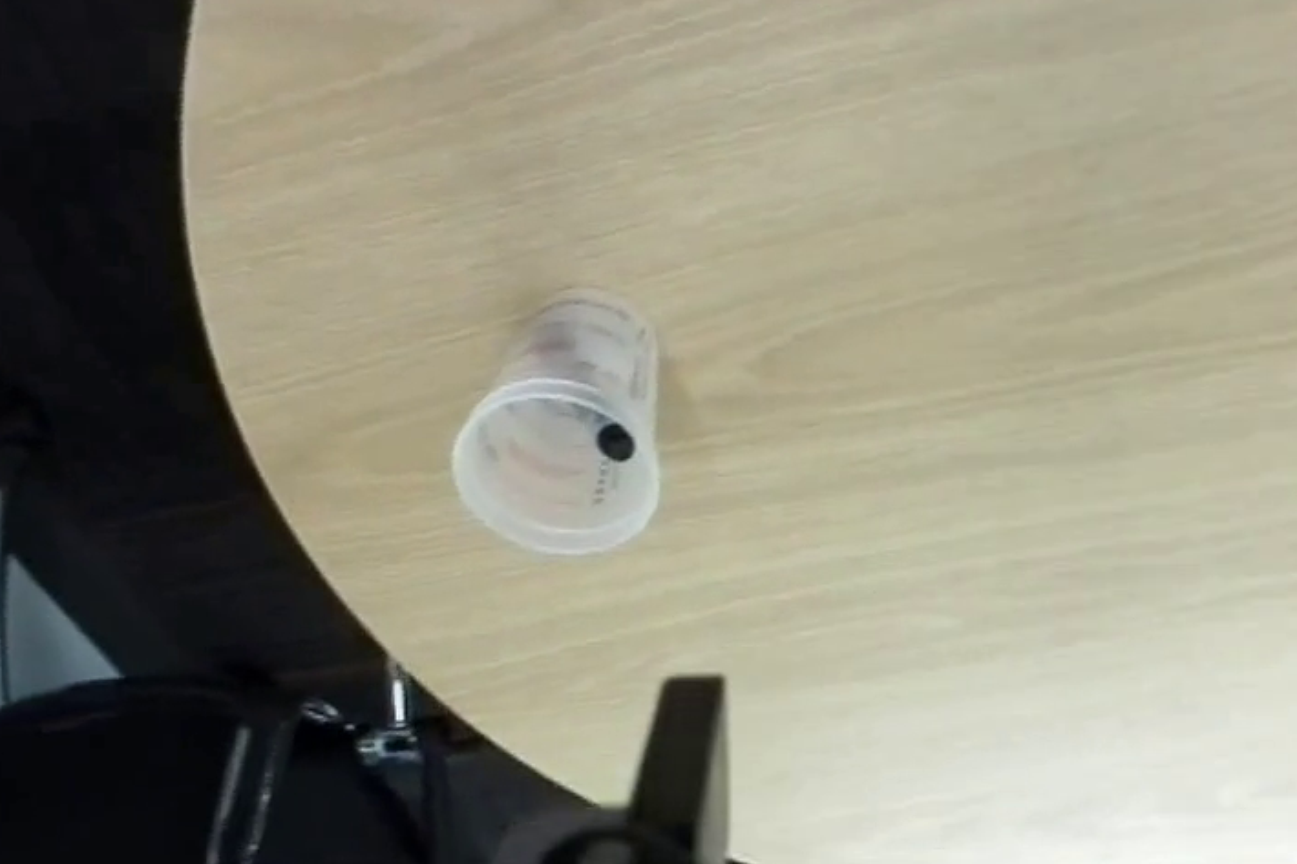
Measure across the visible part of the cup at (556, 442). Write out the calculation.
Physical size ≈ 12.9 cm
Opposite edges: (556, 300), (556, 554)
Size in pixels = 554 - 300 = 254 px
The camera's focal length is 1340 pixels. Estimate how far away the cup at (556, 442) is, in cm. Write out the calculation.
Distance = focal length * physical size / size in pixels = 1340 * 12.9 / 254 = 68.1 cm
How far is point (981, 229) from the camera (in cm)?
63.8
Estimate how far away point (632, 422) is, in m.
0.609
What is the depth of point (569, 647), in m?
0.823
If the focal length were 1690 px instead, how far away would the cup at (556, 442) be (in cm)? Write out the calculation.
Distance = focal length * physical size / size in pixels = 1690 * 12.9 / 254 = 85.8 cm
